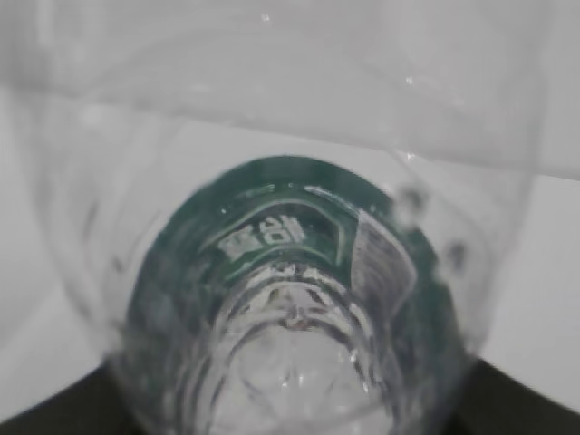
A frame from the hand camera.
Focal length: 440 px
Between the surface at (560, 356) and the surface at (515, 420), the one closer to the camera is the surface at (515, 420).
The distance between the lens and the surface at (395, 67) is 0.495 meters.
In this image, the depth of the surface at (391, 64) is roughly 0.493 meters.
Relative to the camera, the surface at (312, 16) sits at a depth of 0.483 meters.
The camera's distance to the surface at (361, 82) comes out to 0.517 meters.
Looking through the camera, the surface at (558, 179) is about 0.518 meters away.
